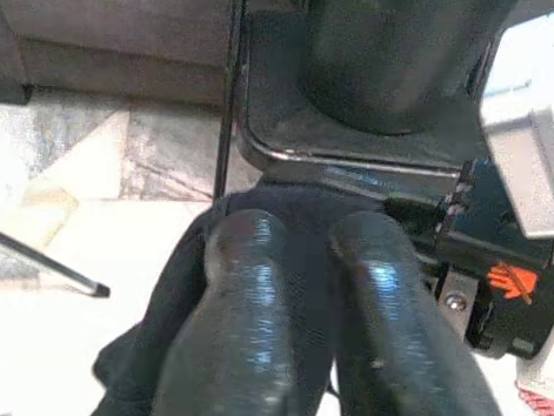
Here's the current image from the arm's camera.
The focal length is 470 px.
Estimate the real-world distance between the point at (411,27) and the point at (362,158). I'd say 170 mm.
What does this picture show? Two dark, shiny gripper fingers point toward a dark cloth-like object on a pale tiled floor, beside black equipment with a dark cylinder on top and an orange hand-shaped mark on its side.
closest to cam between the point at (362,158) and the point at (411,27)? The point at (411,27).
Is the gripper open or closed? Open, with a gap between the fingers
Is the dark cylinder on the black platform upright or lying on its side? Upright
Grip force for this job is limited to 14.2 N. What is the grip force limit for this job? The grip force limit is 14.2 N.
